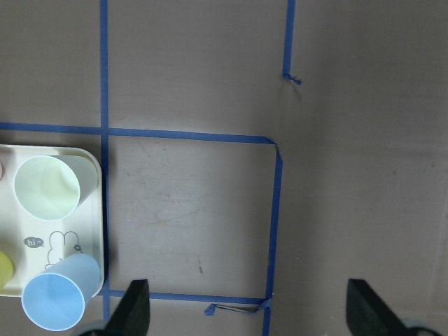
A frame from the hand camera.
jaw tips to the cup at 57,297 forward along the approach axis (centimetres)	26.3
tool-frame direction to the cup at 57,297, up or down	down
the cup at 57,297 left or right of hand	left
